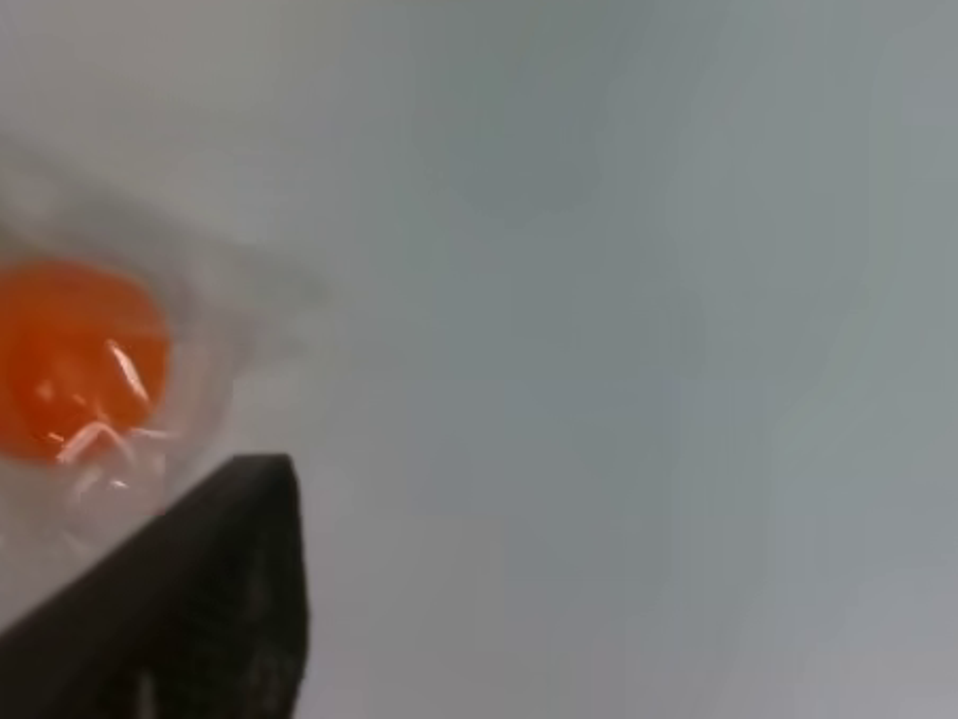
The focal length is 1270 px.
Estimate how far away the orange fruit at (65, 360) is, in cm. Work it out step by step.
True span ≈ 8.4 cm
Opposite edges: (65, 259), (65, 461)
Apparent span = 461 - 259 = 202 px
Depth = focal length × true span / apparent span = 1270 × 8.4 / 202 = 52.8 cm
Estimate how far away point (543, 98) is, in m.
0.586
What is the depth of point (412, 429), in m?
0.514
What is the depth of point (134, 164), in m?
0.563
